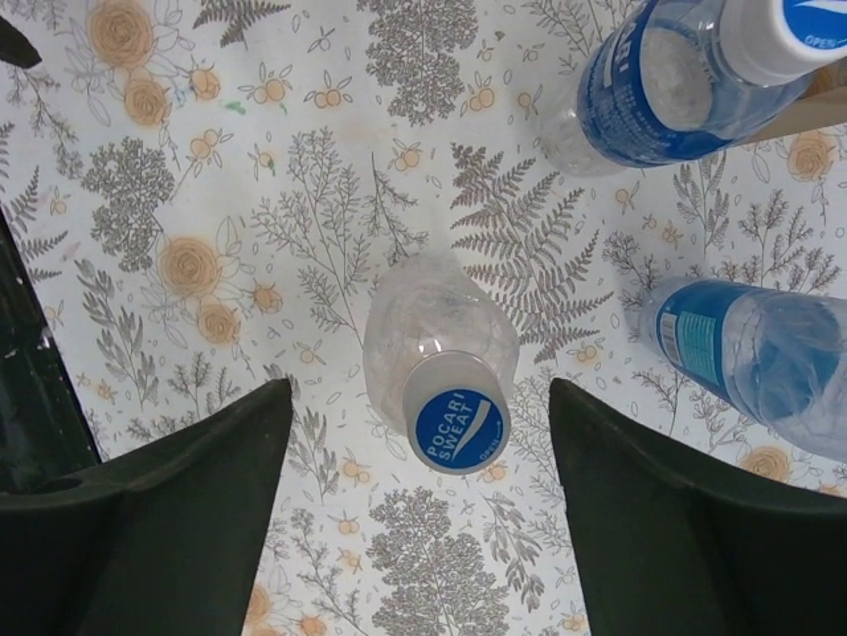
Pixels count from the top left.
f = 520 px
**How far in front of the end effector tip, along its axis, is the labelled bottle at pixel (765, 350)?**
About 5 centimetres, forward only.

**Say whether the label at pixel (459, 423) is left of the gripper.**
nope

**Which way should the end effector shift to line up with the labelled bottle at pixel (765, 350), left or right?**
Right, judging by the image.

